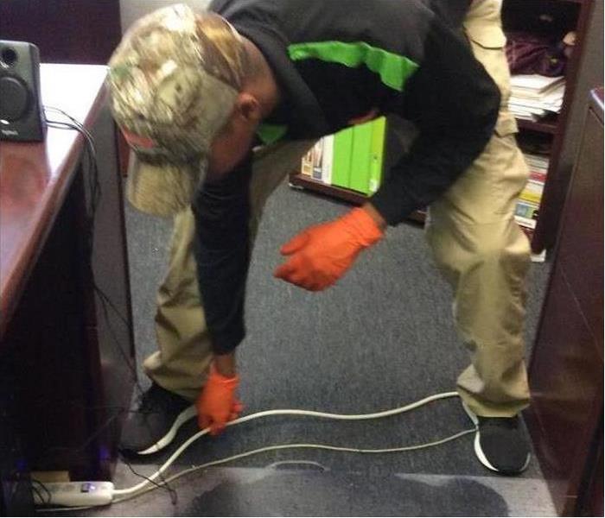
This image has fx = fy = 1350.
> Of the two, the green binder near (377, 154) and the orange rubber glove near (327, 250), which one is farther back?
green binder
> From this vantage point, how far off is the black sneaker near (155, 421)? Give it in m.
2.63
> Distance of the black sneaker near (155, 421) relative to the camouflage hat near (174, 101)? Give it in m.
0.90
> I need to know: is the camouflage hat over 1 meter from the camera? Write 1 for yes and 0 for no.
1
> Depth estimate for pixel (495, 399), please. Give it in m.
2.61
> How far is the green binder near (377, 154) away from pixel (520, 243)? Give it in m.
1.03
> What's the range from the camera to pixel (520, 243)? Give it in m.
2.46
